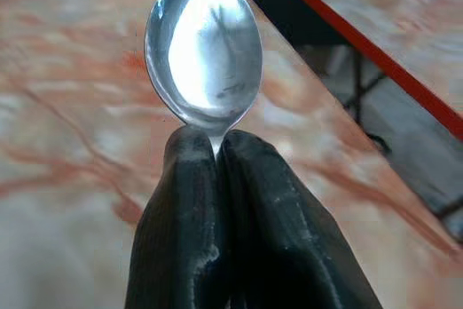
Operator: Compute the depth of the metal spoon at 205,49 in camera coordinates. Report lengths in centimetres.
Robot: 11.8
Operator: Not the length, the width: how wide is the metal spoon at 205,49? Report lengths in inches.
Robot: 1.8
